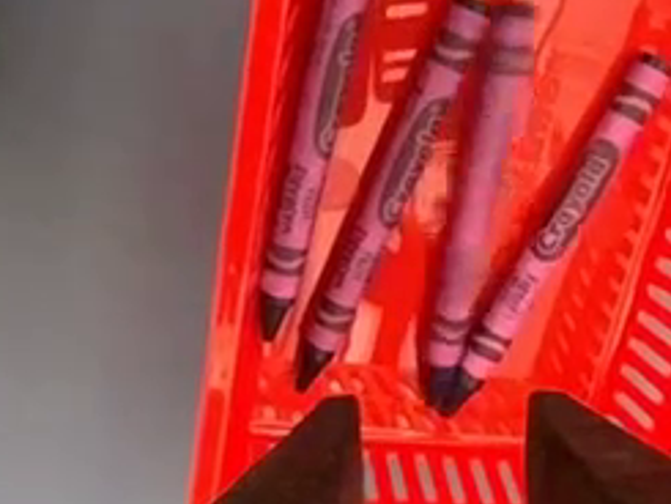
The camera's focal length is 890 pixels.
What depth does the camera see point x=269, y=382 at? Tell me briefly.
Answer: That's 20.2 centimeters.
How much distance separates the camera from point x=420, y=456? Tell me briefly.
Answer: 21.2 centimeters, roughly.
distance camera point x=447, y=75
Tell me briefly.
Answer: I'd estimate 17.6 centimeters.
What's the range from the camera to point x=417, y=6? Tell me briefly.
Answer: It's about 17.8 centimeters away.
